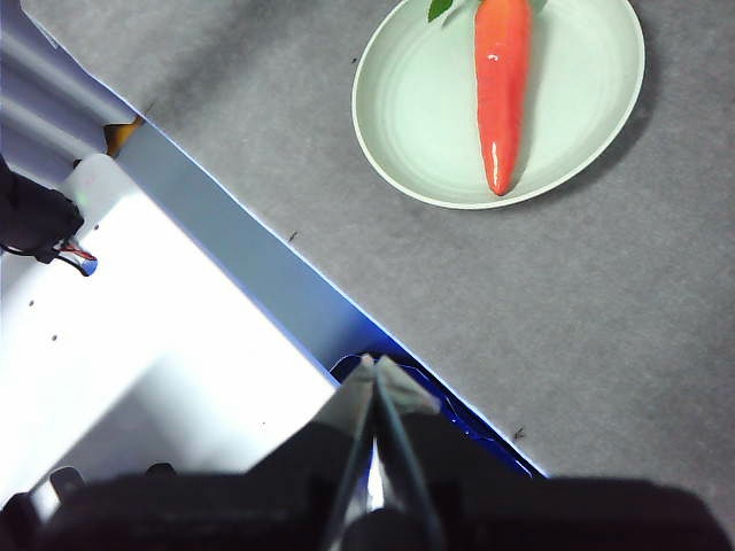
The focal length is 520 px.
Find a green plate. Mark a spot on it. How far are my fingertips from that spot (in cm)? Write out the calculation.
Where the fingertips would meet: pixel (376, 373), depth ≈ 13.4 cm
Green plate: pixel (425, 114), depth ≈ 39.7 cm
Ahead = object depth - fingertip depth = 39.7 - 13.4 = 26.3 cm
Right of the fingertips ≈ 3.7 cm
Down from the fingertips ≈ -14.8 cm
Total distance = √(ahead² + right² + down²) = √(26.3² + 3.7² + (-14.8)²) = 30.4 cm
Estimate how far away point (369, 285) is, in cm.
37.5
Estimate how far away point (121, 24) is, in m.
0.556
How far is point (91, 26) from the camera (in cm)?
57.4
